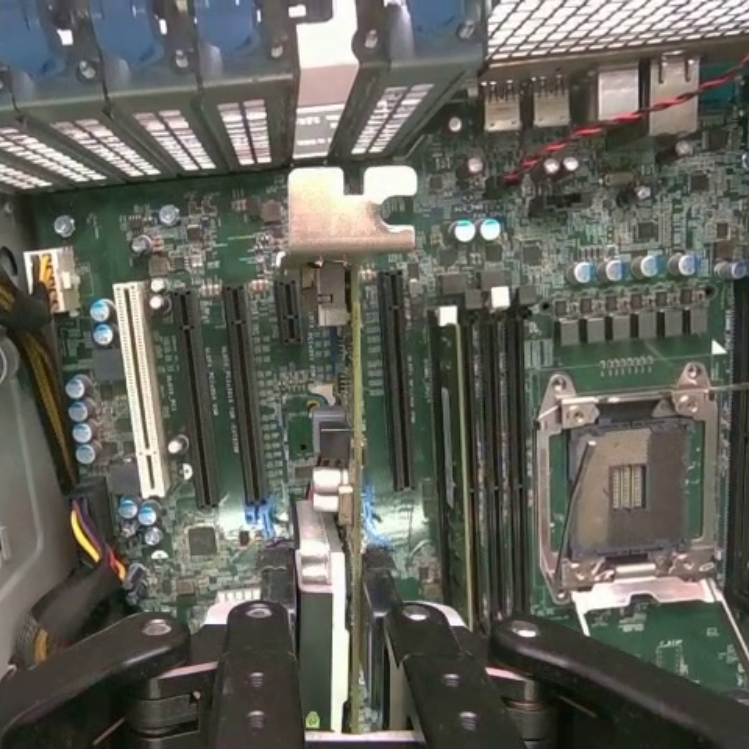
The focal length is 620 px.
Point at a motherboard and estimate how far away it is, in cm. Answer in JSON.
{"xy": [523, 390], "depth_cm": 25.0}
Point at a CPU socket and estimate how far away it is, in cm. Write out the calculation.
Pixel: (626, 503)
Edges: (535, 489), (715, 476)
Apparent size = √((715 − 535)² + (489 − 476)²) = 180 px
Physical size ≈ 7.7 cm
Distance = focal length × physical size ÷ apparent size = 620 × 7.7 ÷ 180 = 26.5 cm
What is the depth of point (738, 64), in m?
0.216
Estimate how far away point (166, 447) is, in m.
0.253
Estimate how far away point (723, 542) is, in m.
0.263
